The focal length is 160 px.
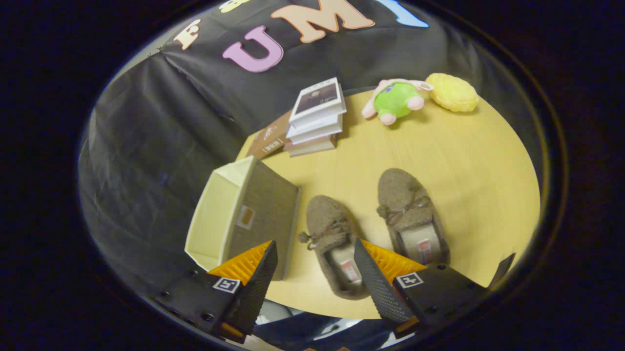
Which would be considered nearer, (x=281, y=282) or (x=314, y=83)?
(x=281, y=282)

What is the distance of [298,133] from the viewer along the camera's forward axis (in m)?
0.450

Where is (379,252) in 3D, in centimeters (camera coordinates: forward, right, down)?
(11.1, 5.0, 6.6)

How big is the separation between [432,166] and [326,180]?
0.252 m

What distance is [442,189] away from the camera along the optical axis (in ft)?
0.773

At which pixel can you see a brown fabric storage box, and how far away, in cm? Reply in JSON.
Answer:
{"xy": [244, 214], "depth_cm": 24.5}

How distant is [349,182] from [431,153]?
0.686ft

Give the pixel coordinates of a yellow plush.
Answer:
(453,92)

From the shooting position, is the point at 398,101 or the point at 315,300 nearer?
the point at 315,300

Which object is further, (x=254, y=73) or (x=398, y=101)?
(x=254, y=73)

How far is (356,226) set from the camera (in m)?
0.285

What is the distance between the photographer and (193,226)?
308 mm

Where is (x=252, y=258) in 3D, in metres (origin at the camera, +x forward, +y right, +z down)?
(0.103, -0.050, 0.068)

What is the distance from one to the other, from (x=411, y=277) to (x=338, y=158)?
0.382 m

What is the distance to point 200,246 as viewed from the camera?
1.004 ft

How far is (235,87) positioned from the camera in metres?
0.718

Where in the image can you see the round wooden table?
(464, 161)

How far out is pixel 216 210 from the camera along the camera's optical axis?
15.21 inches

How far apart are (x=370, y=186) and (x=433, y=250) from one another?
0.678 feet

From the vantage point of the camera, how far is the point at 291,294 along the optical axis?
0.258 metres
